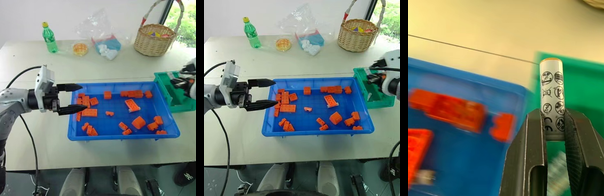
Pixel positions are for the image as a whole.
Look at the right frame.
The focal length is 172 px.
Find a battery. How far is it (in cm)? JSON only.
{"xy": [551, 97], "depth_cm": 9.4}
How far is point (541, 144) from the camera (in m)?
0.063
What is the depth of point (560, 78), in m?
0.099
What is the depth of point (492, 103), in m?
0.187
